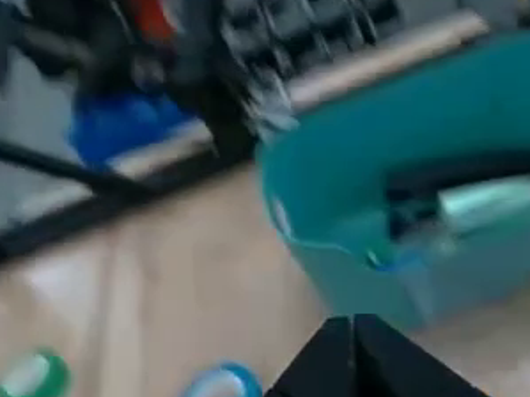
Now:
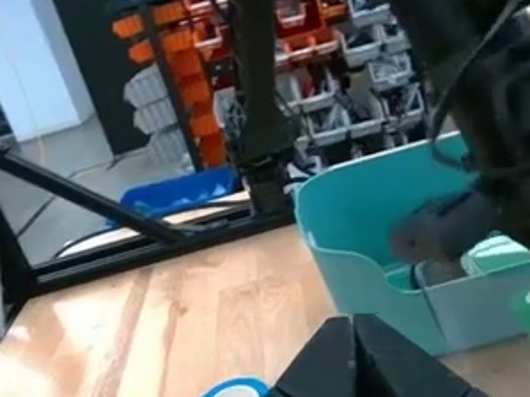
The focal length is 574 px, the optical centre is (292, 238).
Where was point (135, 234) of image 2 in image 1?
[89, 194]
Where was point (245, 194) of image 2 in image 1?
[200, 131]
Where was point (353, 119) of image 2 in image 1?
[313, 3]
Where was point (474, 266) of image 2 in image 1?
[449, 226]
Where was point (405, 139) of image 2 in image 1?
[369, 19]
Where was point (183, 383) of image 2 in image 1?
[165, 366]
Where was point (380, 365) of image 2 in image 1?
on the gripper
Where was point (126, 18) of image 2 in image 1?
out of view
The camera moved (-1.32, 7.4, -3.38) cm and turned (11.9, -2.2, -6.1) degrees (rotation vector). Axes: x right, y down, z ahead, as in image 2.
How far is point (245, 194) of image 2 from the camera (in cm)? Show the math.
Match in image 1: (200, 131)
Lens distortion: small
Without the rotation = (200, 131) rotated by (-11.9, 2.2, 6.1) degrees = (229, 244)
Shift in y = 244 - 194 = 50 px
Pixels from centre = 244 - 238 = 6 px
Depth = (focal length · move down - pixels from centre · move ahead) / shift = (574 · 7.4 - 6 · (-3.38)) / 50 = (4247.6 - (-20.28)) / 50 = 4267.88 / 50 = 85.4 cm
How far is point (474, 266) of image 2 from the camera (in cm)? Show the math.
Match in image 1: (449, 226)
Lens distortion: small
Without the rotation = (449, 226) rotated by (-11.9, 2.2, 6.1) degrees = (470, 366)
Shift in y = 366 - 266 = 100 px
Pixels from centre = 366 - 238 = 128 px
Depth = (focal length · move down - pixels from centre · move ahead) / shift = (574 · 7.4 - 128 · (-3.38)) / 100 = (4247.6 - (-432.64)) / 100 = 4680.24 / 100 = 46.8 cm
